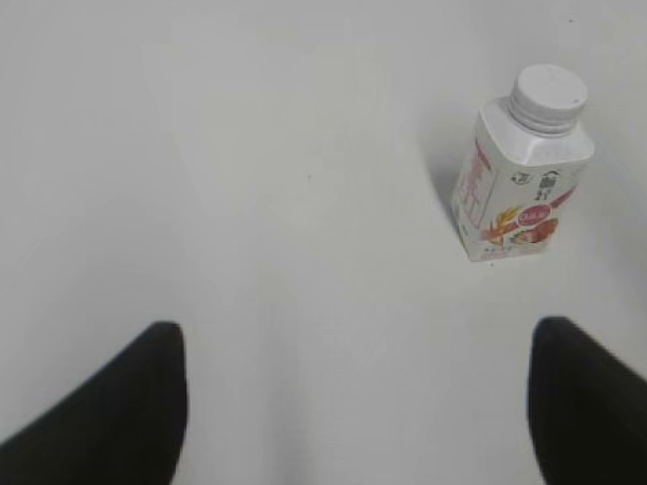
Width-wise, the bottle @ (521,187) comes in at 52mm.
